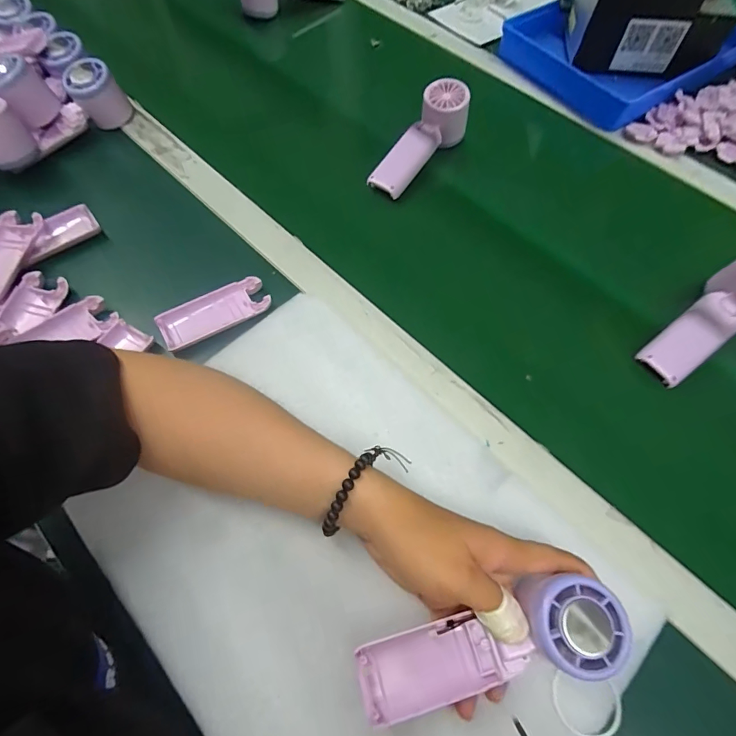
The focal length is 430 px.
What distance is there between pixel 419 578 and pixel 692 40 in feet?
2.469

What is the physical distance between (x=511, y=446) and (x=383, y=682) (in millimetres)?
201

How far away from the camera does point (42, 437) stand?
243 millimetres

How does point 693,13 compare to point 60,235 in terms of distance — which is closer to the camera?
point 60,235

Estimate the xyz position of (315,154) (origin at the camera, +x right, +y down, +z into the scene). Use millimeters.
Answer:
(-170, -693, 1409)

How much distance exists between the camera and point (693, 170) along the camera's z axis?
1.765 feet

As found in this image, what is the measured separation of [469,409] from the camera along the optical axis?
0.389 m

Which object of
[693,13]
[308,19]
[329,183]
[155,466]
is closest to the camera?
[155,466]

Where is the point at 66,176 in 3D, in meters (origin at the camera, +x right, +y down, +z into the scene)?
(-0.366, -0.232, 0.525)

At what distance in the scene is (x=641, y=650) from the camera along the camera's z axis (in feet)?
0.988

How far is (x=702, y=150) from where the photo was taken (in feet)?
1.806

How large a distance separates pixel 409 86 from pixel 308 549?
1.109m

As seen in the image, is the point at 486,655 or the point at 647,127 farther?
the point at 647,127

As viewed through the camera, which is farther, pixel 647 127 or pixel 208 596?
pixel 647 127

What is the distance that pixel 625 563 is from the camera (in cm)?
33.2

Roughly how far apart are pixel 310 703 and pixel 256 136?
1616 millimetres

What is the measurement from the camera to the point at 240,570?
1.066 ft

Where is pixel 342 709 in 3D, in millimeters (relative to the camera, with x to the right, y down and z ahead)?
(-17, 228, 289)

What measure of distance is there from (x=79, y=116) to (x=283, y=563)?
0.575m

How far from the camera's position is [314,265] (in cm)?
45.2

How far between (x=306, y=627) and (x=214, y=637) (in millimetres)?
64

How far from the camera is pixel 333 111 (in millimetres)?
1188

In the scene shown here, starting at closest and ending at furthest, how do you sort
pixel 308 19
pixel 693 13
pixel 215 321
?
pixel 215 321 → pixel 693 13 → pixel 308 19
